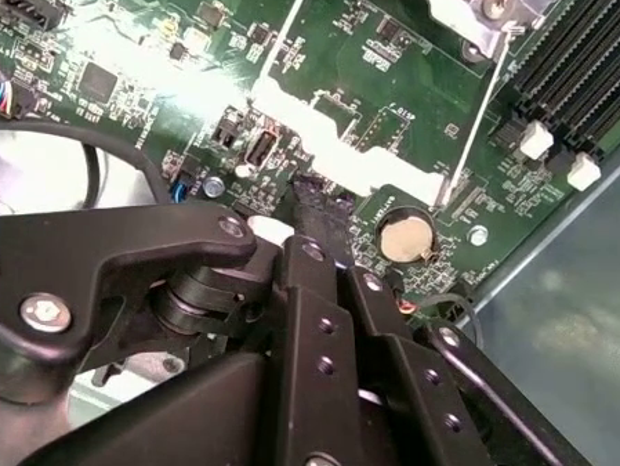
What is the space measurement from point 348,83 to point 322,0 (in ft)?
0.089

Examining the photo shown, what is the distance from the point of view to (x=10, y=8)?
0.162 meters

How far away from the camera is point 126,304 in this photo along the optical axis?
9.7 cm

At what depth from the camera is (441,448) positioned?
3.05 inches

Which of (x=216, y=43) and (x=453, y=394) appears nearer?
(x=453, y=394)

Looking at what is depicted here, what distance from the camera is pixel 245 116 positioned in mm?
189

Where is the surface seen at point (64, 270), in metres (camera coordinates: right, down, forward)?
(-0.036, 0.005, 0.077)

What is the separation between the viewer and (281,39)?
17.4cm

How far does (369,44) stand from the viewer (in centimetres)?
17.8

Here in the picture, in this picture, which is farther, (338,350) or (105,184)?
(105,184)

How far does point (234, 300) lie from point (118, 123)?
0.108 metres

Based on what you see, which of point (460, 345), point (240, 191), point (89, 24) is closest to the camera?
point (460, 345)

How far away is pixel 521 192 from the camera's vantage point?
0.205 metres

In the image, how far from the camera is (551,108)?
184 mm

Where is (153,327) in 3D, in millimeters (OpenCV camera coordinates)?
(-31, 19, 106)

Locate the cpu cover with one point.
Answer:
(287, 103)

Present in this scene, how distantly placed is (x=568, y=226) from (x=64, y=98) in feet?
0.599

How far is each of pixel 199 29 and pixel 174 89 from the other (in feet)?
0.071
